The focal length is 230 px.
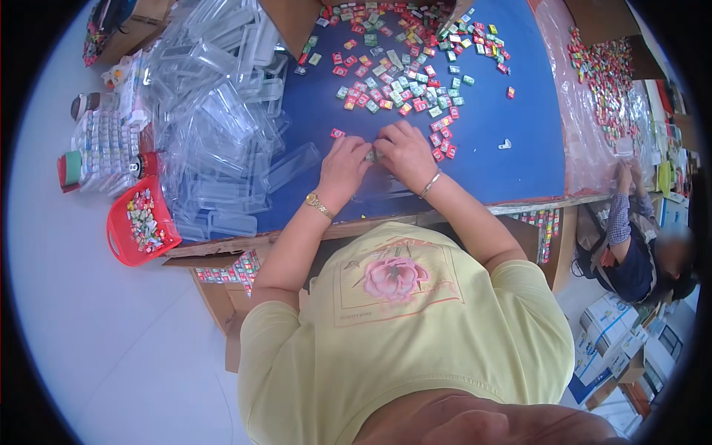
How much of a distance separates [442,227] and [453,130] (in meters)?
0.206

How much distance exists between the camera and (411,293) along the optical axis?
0.237m

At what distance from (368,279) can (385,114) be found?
1.041 feet

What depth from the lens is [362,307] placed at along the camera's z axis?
0.241 m

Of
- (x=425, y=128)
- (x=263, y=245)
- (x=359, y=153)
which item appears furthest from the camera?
(x=263, y=245)

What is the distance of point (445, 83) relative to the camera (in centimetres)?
37.8

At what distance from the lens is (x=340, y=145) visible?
0.388 metres

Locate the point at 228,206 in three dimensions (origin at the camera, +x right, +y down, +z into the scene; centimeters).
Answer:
(-29.2, -4.5, 45.7)

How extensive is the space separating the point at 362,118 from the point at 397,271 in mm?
303

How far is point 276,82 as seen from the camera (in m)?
0.383

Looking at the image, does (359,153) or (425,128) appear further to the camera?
(425,128)

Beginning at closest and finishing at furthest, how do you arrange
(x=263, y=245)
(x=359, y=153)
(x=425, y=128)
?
(x=359, y=153) → (x=425, y=128) → (x=263, y=245)

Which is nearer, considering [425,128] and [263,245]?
[425,128]

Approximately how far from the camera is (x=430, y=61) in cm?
36.3

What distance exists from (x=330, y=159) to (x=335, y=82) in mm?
168

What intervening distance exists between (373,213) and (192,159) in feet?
1.487

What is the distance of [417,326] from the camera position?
7.98 inches

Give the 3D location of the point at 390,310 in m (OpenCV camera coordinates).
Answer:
(0.035, 0.090, 0.230)

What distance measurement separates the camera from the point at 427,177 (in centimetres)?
35.9

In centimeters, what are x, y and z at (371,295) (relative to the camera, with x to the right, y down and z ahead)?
(1.6, 7.9, 25.1)

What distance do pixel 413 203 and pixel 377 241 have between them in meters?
0.138

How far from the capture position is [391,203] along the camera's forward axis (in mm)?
465

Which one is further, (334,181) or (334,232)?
(334,232)
